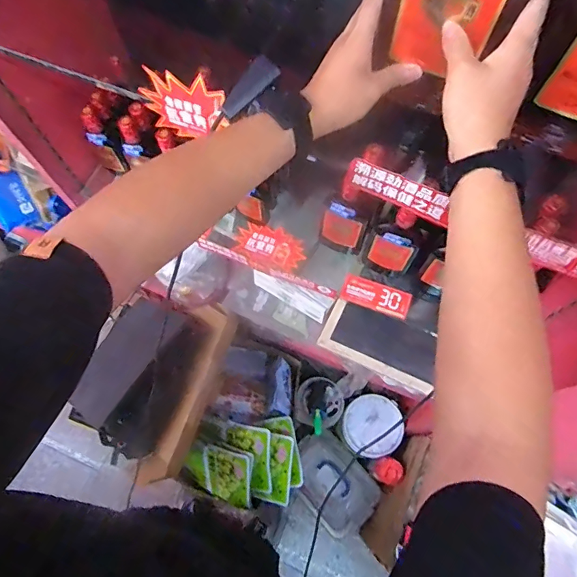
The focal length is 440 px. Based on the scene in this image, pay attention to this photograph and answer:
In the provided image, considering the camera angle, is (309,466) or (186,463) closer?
(186,463)

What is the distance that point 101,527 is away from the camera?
31.65 inches

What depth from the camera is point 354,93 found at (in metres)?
0.42

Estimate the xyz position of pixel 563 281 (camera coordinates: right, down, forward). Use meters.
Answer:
(0.377, -0.010, 0.603)

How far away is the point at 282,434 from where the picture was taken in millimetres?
1067

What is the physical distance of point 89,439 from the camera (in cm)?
141.7

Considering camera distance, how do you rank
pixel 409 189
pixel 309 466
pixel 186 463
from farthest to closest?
pixel 309 466 → pixel 186 463 → pixel 409 189

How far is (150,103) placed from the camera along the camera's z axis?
49.2 cm

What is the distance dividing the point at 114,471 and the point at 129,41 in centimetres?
122.6

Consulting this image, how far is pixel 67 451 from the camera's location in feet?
4.57

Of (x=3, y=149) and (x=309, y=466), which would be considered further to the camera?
(x=309, y=466)

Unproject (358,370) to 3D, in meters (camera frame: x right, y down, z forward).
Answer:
(0.164, 0.193, 1.031)

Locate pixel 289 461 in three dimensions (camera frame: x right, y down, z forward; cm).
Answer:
(0.2, 41.6, 105.9)

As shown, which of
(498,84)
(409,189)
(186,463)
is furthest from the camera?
(186,463)

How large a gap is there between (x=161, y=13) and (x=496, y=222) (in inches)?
29.70

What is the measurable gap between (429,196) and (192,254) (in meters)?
0.60

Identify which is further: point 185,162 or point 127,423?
point 127,423

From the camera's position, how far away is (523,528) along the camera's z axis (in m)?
0.28

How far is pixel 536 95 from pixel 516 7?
3.27 inches

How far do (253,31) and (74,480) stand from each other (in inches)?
53.93

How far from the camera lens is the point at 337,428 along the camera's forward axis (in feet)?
4.23

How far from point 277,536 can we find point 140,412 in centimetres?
59.2

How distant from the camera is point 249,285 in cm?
90.9
